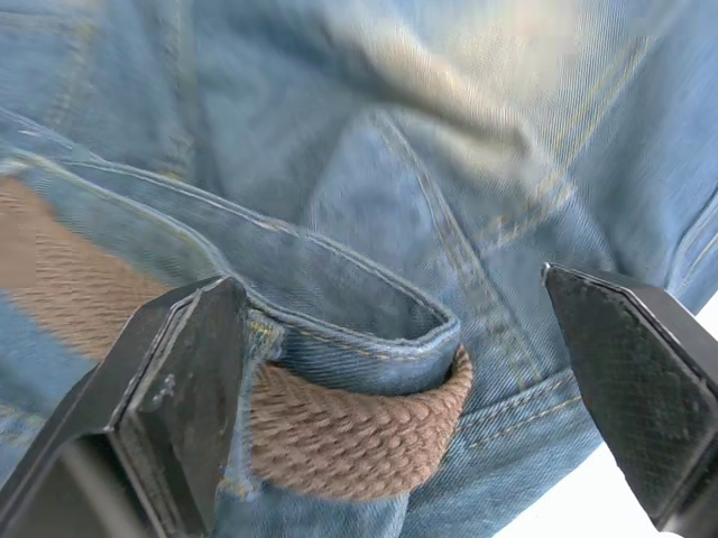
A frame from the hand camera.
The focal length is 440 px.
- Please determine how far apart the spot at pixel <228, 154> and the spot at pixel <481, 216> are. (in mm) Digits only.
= 114
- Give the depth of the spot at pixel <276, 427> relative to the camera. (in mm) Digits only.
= 96
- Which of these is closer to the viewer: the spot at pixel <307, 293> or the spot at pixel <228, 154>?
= spot at pixel <307, 293>
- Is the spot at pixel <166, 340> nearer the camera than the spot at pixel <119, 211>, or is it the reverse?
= spot at pixel <166, 340>
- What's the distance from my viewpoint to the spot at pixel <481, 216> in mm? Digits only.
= 164
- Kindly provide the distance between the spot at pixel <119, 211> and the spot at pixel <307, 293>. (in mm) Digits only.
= 67
